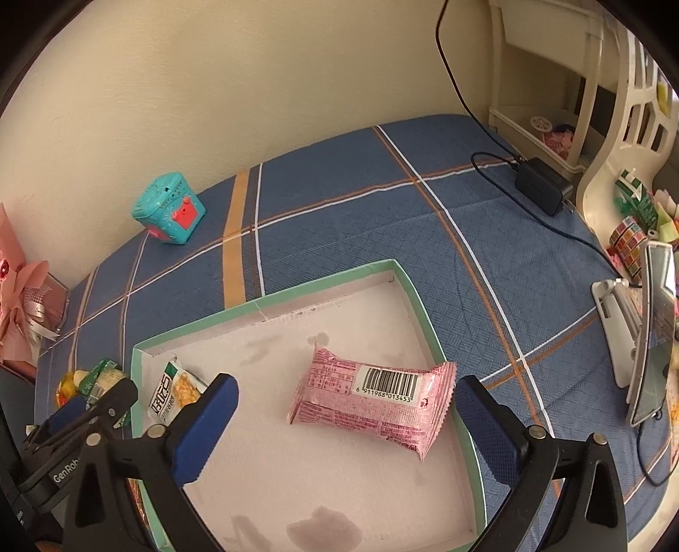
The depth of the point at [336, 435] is 17.6 cm.
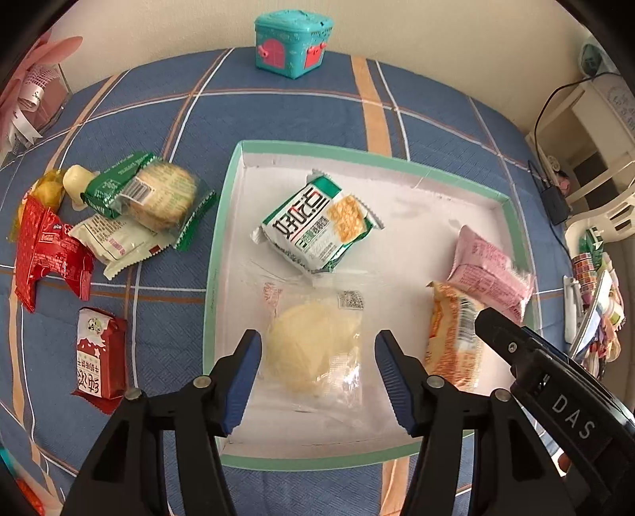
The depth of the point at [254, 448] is 13.9 cm.
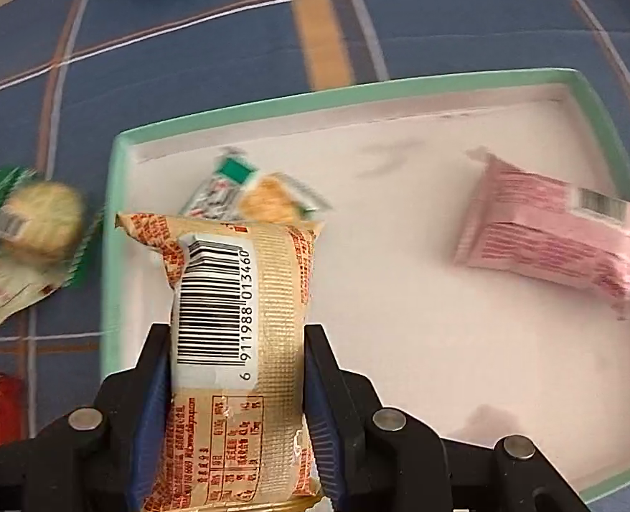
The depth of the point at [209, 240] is 11.0 cm.
